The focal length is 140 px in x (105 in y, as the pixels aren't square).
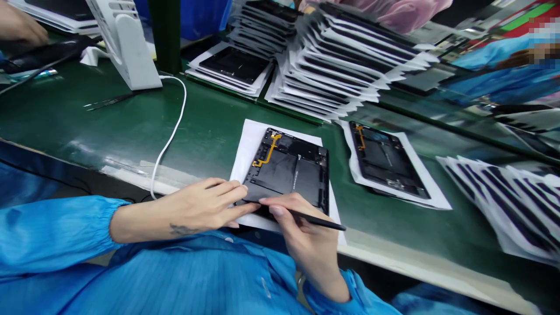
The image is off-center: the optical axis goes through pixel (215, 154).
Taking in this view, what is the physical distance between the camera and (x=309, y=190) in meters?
0.253

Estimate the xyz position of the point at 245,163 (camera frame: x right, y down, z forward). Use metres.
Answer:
(0.056, 0.023, 0.257)

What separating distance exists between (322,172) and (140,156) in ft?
1.147

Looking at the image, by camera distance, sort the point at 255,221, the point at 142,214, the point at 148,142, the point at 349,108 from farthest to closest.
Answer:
the point at 349,108 → the point at 148,142 → the point at 255,221 → the point at 142,214

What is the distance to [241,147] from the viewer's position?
277 millimetres

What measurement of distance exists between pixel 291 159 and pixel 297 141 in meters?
0.070

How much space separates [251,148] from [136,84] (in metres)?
0.293

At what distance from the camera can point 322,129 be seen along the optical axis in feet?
1.271

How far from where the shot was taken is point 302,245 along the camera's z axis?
14.8 cm

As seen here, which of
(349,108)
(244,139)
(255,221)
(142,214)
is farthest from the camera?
(349,108)

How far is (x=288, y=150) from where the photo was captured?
0.297 m

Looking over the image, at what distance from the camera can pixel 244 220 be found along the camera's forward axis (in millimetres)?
203

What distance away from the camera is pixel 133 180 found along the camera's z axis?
204 millimetres

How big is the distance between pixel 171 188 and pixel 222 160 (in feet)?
0.344

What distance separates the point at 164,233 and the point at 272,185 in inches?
7.32

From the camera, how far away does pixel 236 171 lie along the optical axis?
245 mm

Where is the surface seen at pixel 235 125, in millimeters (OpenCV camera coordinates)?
(47, -87, 315)

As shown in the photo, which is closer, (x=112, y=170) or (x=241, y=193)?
(x=241, y=193)

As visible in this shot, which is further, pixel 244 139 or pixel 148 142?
pixel 244 139

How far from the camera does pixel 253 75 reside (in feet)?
1.237

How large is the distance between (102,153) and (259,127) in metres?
0.310

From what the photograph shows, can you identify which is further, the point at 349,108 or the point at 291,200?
the point at 349,108

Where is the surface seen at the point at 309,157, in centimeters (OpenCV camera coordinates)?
(20.3, 0.9, 29.8)
